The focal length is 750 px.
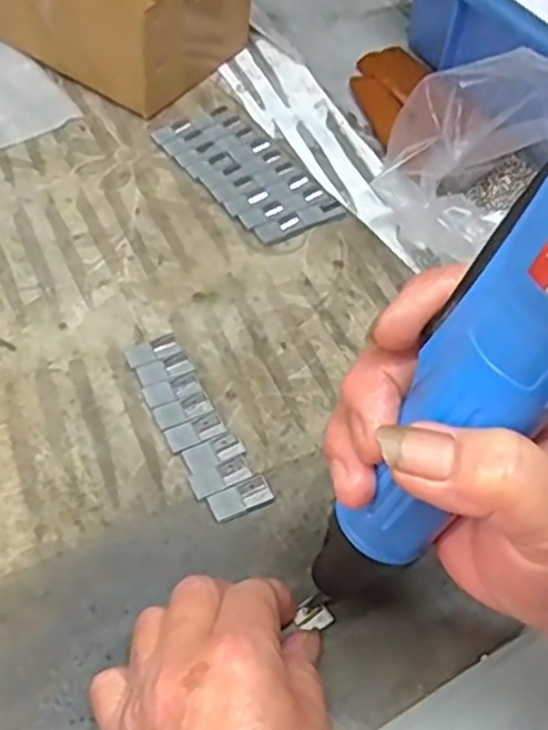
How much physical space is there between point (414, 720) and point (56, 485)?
186 mm

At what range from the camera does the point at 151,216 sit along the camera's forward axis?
0.46 meters

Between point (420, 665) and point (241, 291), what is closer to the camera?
point (420, 665)

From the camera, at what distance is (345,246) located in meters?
0.45

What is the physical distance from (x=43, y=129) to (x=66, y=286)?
0.14 metres

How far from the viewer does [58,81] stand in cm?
52.6

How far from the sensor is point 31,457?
355 mm

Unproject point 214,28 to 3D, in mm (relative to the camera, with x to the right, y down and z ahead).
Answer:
(-41, -231, 527)

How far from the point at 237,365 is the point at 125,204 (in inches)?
5.47

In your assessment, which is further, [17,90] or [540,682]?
[17,90]

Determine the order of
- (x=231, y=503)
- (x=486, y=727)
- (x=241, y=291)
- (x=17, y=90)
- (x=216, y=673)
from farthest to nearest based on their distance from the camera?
1. (x=17, y=90)
2. (x=241, y=291)
3. (x=231, y=503)
4. (x=486, y=727)
5. (x=216, y=673)

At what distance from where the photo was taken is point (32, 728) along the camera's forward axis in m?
0.28

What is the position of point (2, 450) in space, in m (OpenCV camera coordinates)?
(-0.131, 0.041, 0.356)

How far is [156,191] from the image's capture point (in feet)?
1.54

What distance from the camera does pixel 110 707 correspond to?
0.27 meters

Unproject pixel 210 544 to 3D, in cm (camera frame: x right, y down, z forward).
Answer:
(-2.9, 8.0, 33.4)

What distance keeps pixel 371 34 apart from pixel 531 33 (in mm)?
165

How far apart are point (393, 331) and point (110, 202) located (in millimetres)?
299

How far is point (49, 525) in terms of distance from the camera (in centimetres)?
33.6

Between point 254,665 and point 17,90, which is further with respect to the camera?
point 17,90

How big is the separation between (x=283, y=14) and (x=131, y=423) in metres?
0.39

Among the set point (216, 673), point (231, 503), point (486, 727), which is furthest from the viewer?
point (231, 503)

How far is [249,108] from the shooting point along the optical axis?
0.52 metres
